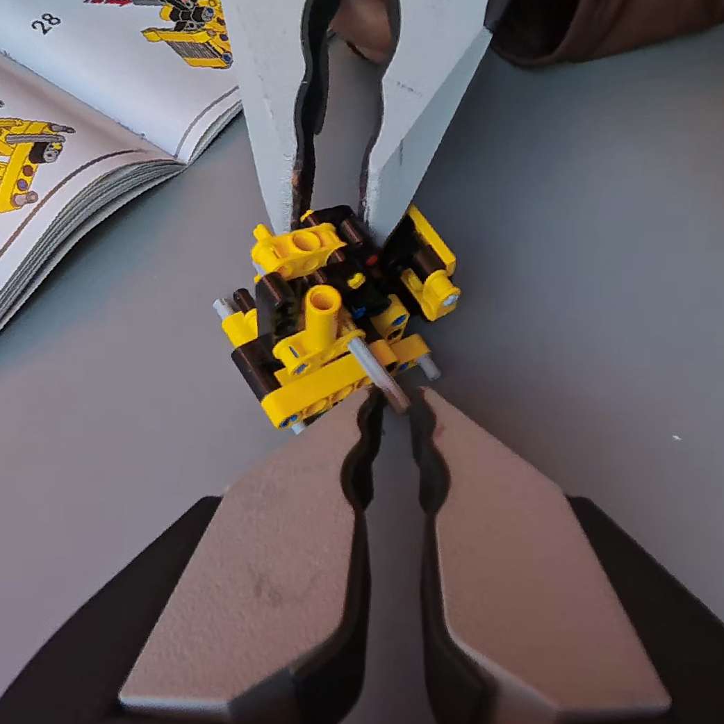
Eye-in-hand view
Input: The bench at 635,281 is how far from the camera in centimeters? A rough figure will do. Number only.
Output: 23
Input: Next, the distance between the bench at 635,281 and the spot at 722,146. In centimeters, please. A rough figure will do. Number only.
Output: 11
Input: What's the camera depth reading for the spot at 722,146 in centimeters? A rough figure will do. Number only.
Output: 27
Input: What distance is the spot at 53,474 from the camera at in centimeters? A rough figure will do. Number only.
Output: 16
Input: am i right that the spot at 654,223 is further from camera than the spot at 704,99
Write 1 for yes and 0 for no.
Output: 0
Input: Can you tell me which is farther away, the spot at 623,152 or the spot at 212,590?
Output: spot at 623,152
